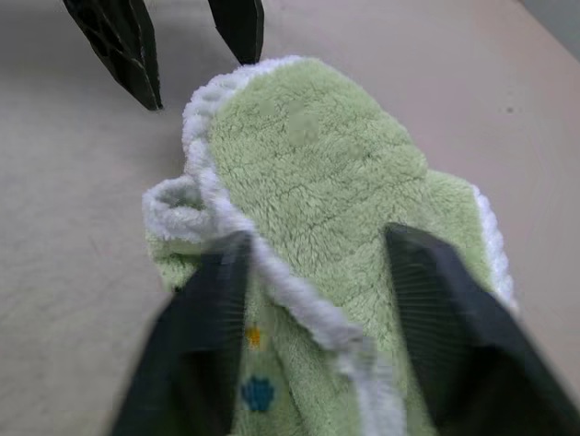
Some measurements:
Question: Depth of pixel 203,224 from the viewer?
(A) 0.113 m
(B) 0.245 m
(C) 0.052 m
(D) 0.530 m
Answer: (A)

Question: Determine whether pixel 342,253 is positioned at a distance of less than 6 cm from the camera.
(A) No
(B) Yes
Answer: (A)

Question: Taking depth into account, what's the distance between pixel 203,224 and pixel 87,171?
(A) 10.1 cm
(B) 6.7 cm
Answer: (B)

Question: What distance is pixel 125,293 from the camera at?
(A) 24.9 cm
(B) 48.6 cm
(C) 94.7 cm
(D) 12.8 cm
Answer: (D)

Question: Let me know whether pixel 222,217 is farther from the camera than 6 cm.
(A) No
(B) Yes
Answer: (B)

